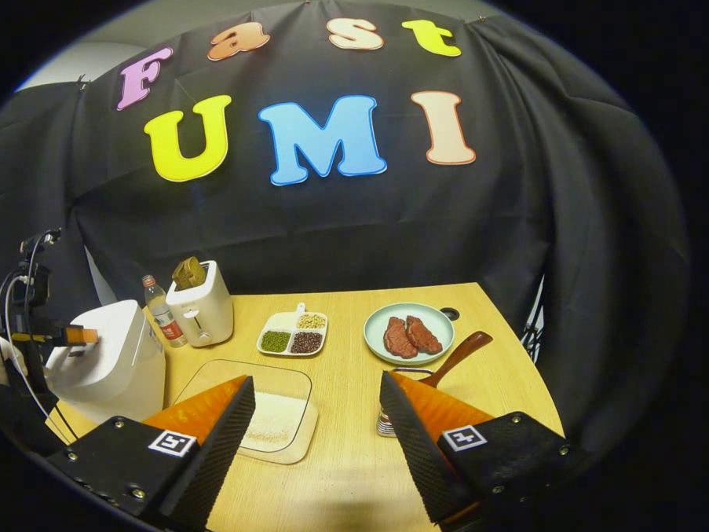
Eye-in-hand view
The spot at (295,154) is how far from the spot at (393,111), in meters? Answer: 0.340 meters
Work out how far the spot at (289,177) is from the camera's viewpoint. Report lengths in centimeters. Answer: 68.7 centimeters
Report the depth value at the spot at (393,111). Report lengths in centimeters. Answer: 63.3 centimeters
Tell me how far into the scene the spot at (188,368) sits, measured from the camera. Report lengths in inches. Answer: 17.7 inches
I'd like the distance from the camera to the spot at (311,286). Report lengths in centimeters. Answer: 83.6 centimeters
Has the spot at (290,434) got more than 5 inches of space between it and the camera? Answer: yes
